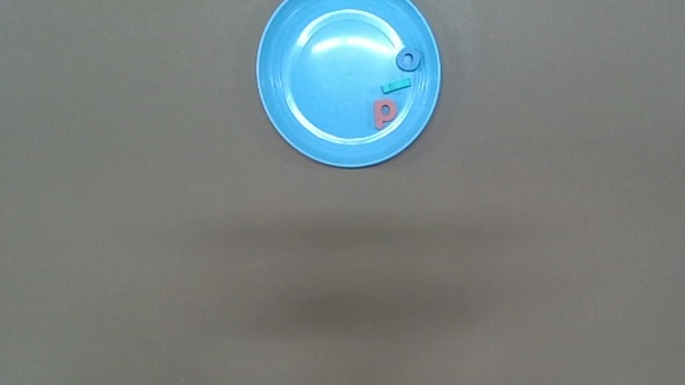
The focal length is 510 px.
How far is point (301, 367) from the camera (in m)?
0.664
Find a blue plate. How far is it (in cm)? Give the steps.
Pixel: (349, 100)
Endpoints: (257, 70), (439, 70)
Span in the image = 439 - 257 = 182 px
Actual span ≈ 19.7 cm
Distance from the camera = focal length · actual span / span in the image = 510 · 19.7 / 182 = 55.2 cm
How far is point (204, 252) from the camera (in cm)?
62.1
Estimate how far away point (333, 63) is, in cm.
56.1
